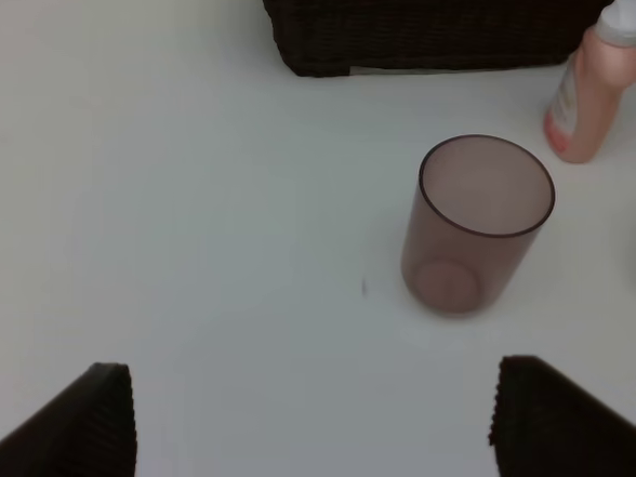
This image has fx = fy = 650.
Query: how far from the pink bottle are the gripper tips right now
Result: 14.7 inches
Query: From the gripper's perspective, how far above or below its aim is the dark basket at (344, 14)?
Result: 1.1 inches up
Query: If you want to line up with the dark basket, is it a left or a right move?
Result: Right
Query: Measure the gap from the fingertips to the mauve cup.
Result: 10.9 inches
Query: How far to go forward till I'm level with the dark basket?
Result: 15.2 inches
